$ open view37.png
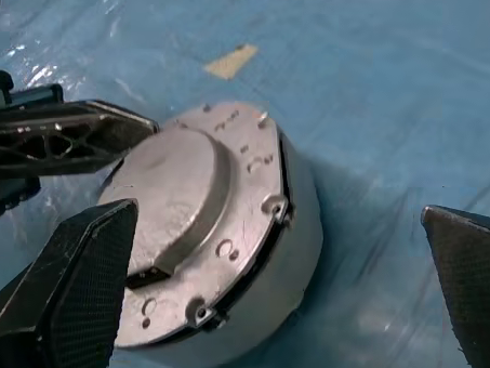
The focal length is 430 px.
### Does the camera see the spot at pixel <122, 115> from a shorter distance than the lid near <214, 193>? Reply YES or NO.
NO

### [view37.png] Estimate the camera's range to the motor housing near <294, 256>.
~12.8cm

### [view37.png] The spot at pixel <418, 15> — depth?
~18.4cm

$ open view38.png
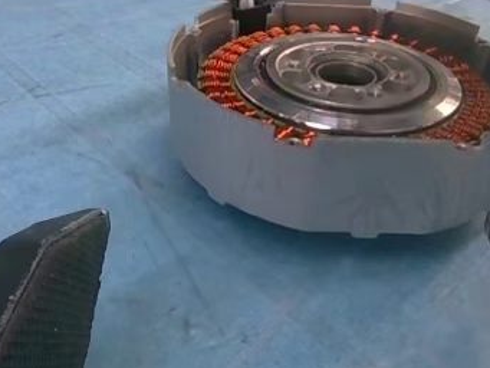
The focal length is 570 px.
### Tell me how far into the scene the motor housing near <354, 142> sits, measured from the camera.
~11.2cm

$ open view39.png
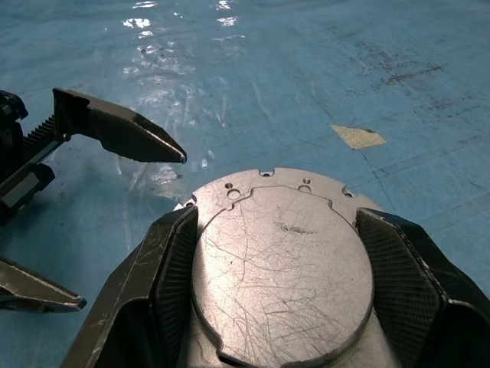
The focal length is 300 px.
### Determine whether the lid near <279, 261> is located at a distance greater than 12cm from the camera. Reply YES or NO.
NO

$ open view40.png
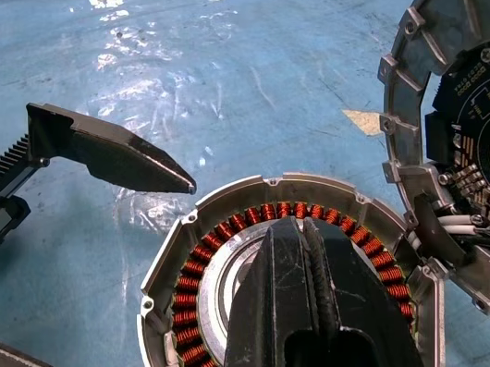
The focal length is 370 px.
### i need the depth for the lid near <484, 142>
~8.5cm

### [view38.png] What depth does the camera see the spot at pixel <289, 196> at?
~12.1cm

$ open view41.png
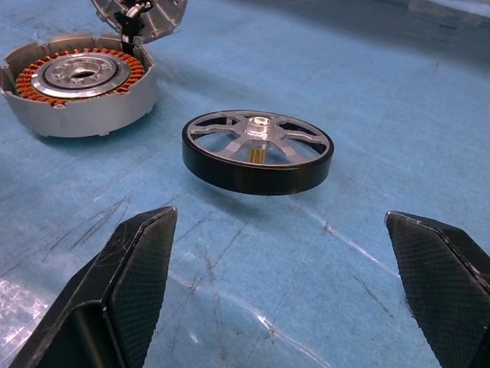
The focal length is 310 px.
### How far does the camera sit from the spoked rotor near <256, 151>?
~16.7cm

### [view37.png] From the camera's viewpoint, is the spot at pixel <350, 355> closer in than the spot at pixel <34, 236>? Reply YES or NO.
YES

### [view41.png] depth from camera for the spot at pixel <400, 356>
~12.7cm

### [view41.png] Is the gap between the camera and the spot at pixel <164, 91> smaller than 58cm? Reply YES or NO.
YES

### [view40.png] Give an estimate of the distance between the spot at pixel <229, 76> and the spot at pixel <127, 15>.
~12.6cm

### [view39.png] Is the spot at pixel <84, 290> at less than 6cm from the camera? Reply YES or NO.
NO

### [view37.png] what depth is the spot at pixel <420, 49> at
~17.6cm

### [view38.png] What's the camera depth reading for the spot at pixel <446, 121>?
~13.9cm

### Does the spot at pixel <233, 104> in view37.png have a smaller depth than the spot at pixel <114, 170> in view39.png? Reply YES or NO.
YES

